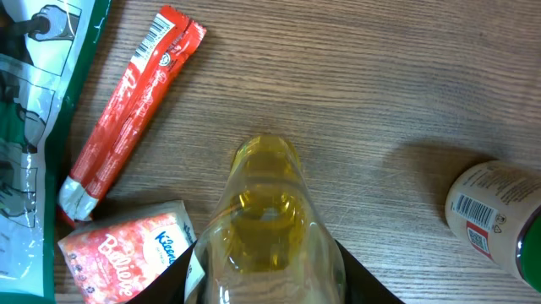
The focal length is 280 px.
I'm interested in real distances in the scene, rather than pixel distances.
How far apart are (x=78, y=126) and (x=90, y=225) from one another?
0.211 feet

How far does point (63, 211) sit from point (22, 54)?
9.7 centimetres

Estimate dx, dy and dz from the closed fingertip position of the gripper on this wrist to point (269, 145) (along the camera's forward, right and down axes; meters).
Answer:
(0.085, 0.001, -0.039)

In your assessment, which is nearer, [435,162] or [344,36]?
[344,36]

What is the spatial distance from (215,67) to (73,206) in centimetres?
12.6

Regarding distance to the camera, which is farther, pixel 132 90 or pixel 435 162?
pixel 435 162

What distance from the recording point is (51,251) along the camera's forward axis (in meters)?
0.178

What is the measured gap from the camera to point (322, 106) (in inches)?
7.30

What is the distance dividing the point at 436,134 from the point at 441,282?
12.5cm

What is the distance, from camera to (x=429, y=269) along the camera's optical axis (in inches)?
8.64

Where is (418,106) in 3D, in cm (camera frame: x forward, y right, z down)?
(19.0, 10.5, -3.1)

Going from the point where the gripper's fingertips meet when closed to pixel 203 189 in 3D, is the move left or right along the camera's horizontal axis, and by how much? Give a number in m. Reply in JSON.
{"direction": "left", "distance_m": 0.045}

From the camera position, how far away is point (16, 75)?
15.3 centimetres

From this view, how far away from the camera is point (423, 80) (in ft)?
0.610

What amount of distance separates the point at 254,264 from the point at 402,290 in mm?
207

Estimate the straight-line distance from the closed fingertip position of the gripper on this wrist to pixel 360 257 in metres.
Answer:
0.146

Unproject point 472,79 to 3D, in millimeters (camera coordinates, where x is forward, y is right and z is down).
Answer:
(188, 142, -50)

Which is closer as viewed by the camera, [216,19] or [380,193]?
[216,19]

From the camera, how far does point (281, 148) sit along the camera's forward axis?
18.2 cm

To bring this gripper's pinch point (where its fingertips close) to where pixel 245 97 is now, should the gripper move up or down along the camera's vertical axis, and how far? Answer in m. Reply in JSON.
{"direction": "up", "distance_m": 0.070}

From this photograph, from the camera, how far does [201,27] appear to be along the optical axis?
0.516 ft

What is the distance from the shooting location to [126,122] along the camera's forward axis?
16.4 cm

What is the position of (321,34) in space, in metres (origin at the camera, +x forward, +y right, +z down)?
(0.176, 0.035, -0.075)

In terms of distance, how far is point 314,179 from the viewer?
0.641ft

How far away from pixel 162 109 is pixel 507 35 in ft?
0.773
